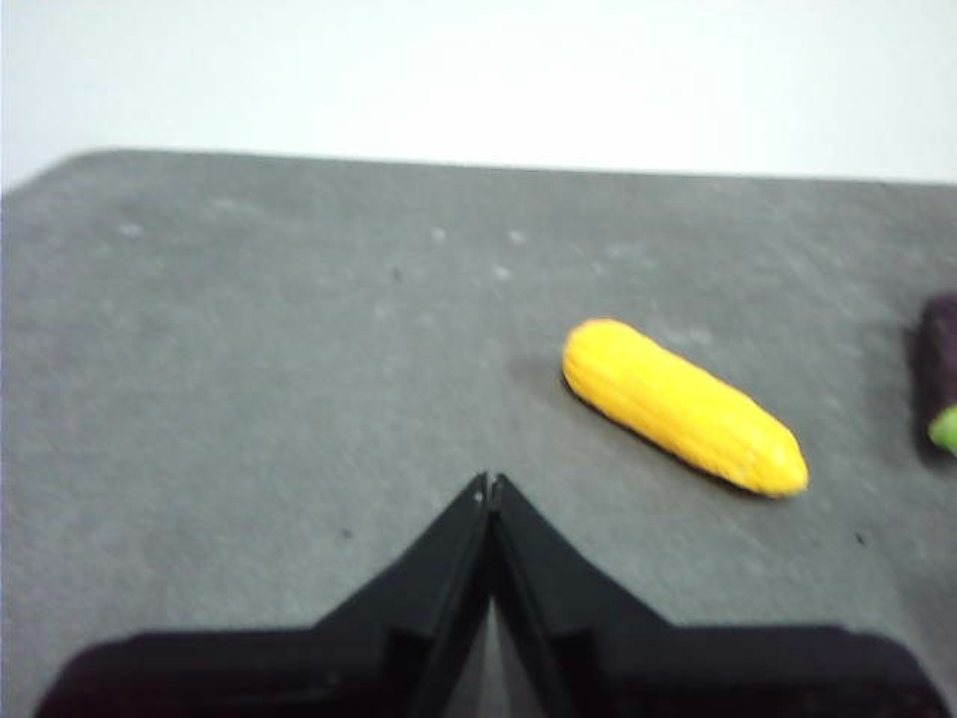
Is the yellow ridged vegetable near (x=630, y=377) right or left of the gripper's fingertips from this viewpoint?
right
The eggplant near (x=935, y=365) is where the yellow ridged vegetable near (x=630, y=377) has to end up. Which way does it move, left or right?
right
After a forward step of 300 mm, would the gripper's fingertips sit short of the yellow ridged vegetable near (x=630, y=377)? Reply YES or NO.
NO.
